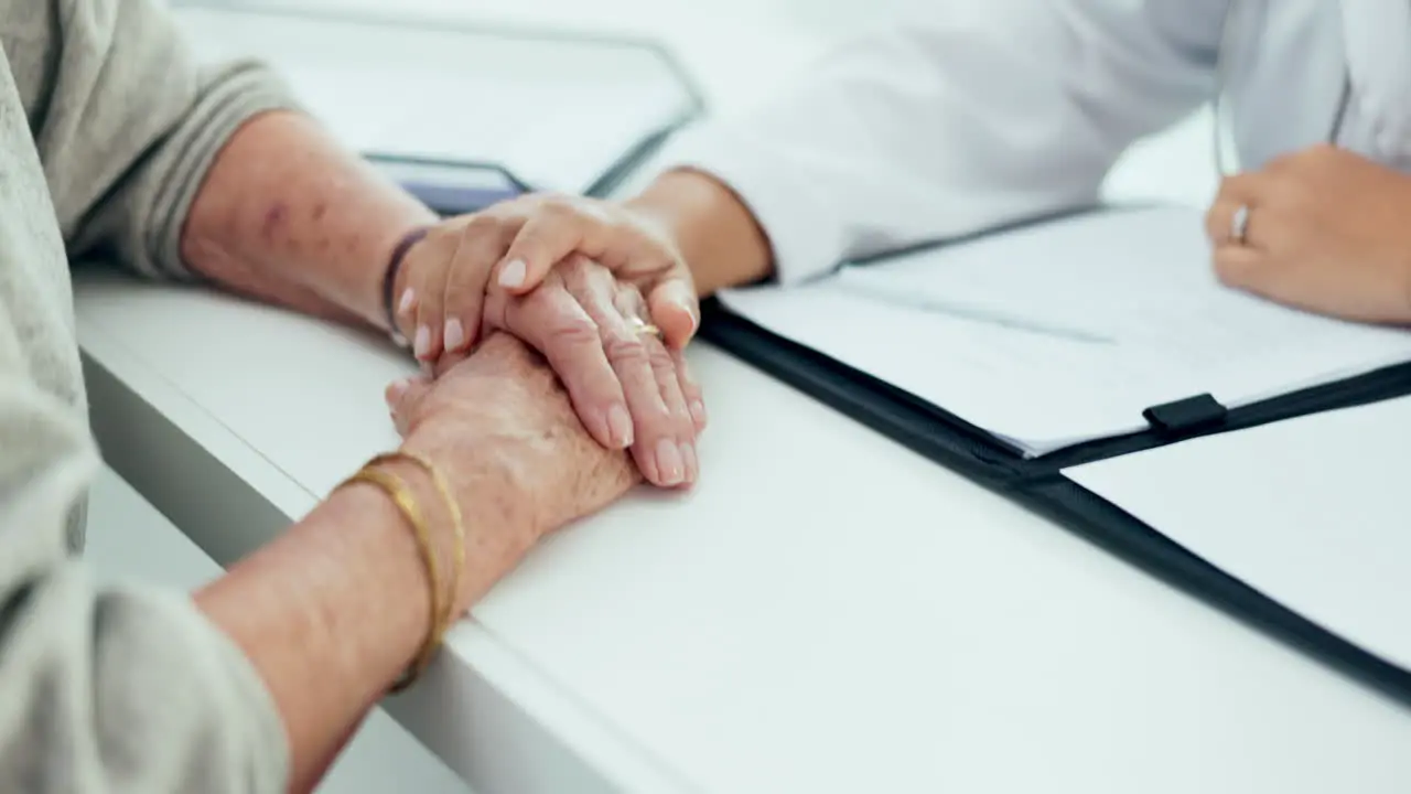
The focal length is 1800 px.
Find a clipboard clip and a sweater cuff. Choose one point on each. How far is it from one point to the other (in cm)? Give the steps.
Clipboard clip: at (1185, 416), depth ≈ 65.7 cm
Sweater cuff: at (200, 156), depth ≈ 75.4 cm
Difference in the image plane ≈ 40.2 cm
Depth difference = 75.4 - 65.7 = 9.7 cm
Total distance = sqrt(difference in the image plane^2 + depth difference^2) = sqrt(40.2^2 + 9.7^2) = 41.4 cm
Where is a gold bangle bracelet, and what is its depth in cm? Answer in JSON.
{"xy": [427, 557], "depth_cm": 56.3}
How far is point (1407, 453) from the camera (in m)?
0.651
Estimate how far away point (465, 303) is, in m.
0.680
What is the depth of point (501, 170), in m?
0.838
